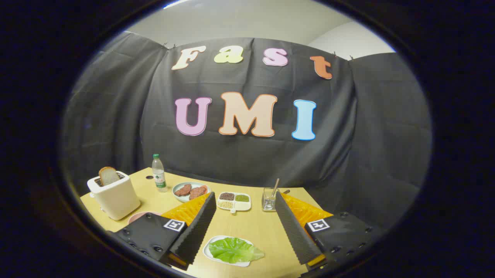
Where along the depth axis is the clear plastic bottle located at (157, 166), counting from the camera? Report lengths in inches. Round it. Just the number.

19

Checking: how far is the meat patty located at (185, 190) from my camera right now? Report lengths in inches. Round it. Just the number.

22

